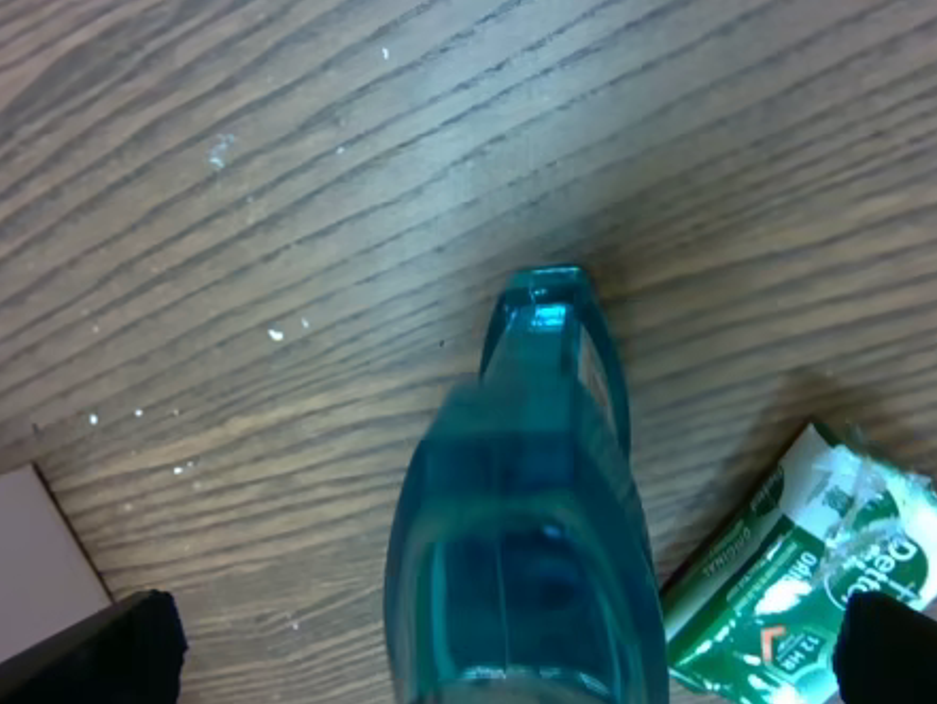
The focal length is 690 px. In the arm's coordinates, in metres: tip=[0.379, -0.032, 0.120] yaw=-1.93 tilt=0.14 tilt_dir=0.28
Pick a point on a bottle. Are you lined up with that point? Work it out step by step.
Bottle: pixel (521, 611)
Spot straight below the gripper: (535, 363)
Offset right in the picture: about 0.004 m
Offset up in the picture: about 0.013 m, after correcting for the viewing angle (in raw pixels, the point is below the landing spot)
Picture right, in the arm's axes = (cos(yaw), sin(yaw)) = (cos(-1.93), sin(-1.93)) = (-0.352, -0.936)
Picture up, in the arm's axes = (-sin(yaw), cos(yaw)) = (0.936, -0.352)
Move = offset right * picture right + offset up * picture up = 0.004 * (-0.352, -0.936) + 0.013 * (0.936, -0.352) = (0.011, -0.008) m
Goal = tip + move = (0.379, -0.032) + (0.011, -0.008) = (0.390, -0.040) m
Length of the move = sqrt(0.011^2 + (-0.008)^2) = 0.014 m
Lined up (within 0.02 m)? 0.014 < 0.02, so yes
